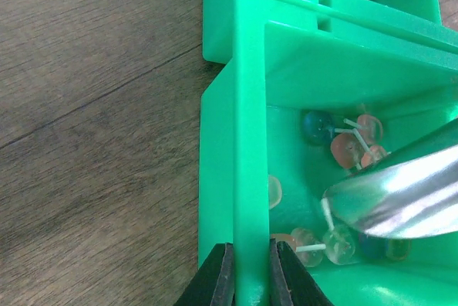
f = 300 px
distance, fingertips to the green bin near (247, 139) (centimetres)	3.8
